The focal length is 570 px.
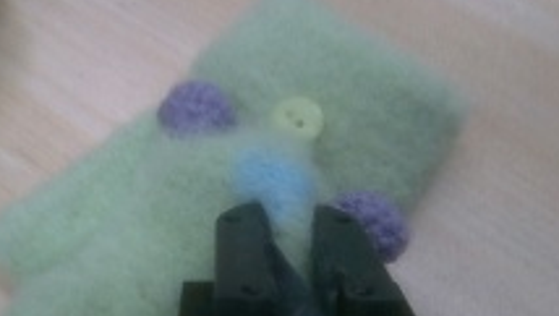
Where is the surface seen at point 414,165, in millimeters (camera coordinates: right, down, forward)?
(27, 2, 117)

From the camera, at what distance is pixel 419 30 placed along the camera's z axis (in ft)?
0.495

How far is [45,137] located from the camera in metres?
0.140

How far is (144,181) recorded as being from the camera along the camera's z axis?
0.344 feet

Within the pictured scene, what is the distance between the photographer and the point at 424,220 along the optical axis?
12.5 centimetres

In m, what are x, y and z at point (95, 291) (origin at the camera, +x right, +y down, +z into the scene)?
(-0.033, 0.024, 0.098)

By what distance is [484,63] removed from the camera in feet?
0.484

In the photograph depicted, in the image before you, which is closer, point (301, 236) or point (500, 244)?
point (301, 236)

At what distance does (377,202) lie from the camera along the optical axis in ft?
0.354

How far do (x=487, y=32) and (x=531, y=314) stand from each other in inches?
2.75

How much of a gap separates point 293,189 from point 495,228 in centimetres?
5.8

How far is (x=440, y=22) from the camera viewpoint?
152 mm

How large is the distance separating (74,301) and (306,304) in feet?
0.143

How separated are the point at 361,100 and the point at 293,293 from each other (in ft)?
0.172

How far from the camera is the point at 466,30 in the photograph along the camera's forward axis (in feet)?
0.495

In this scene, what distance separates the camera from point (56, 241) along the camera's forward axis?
107 mm

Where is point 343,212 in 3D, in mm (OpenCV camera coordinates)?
(11, 9, 97)

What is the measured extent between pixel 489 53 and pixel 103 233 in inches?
4.08

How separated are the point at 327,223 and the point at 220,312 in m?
0.027
